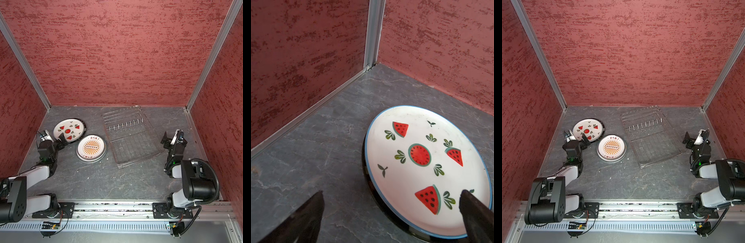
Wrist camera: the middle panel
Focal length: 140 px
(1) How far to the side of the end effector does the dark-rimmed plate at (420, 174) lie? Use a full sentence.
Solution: The horizontal offset in the image from the tool tip to the dark-rimmed plate at (420, 174) is 4.3 cm to the right.
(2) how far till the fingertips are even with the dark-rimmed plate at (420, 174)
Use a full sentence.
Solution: The forward distance from the fingertips along the tool axis to the dark-rimmed plate at (420, 174) is 8.5 cm.
